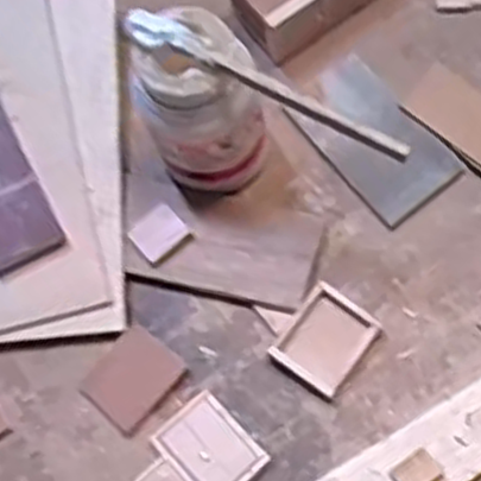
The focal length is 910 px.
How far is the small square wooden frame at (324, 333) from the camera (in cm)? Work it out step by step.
Opposite edges: (352, 301), (297, 377)
True size ≈ 6.5 cm
Size in the image = √((352 − 297)² + (377 − 301)²) = 94 px
Distance from the camera = focal length × true size ÷ size in the image = 910 × 6.5 ÷ 94 = 62.9 cm
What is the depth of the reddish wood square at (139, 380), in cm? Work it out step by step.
Opposite edges: (163, 343), (101, 412)
True size ≈ 6.3 cm
Size in the image = √((163 − 101)² + (412 − 343)²) = 93 px
Distance from the camera = focal length × true size ÷ size in the image = 910 × 6.3 ÷ 93 = 61.6 cm
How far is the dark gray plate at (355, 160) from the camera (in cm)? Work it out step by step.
Opposite edges: (318, 76), (432, 198)
True size ≈ 12.4 cm
Size in the image = √((432 − 318)² + (198 − 76)²) = 167 px
Distance from the camera = focal length × true size ÷ size in the image = 910 × 12.4 ÷ 167 = 67.6 cm
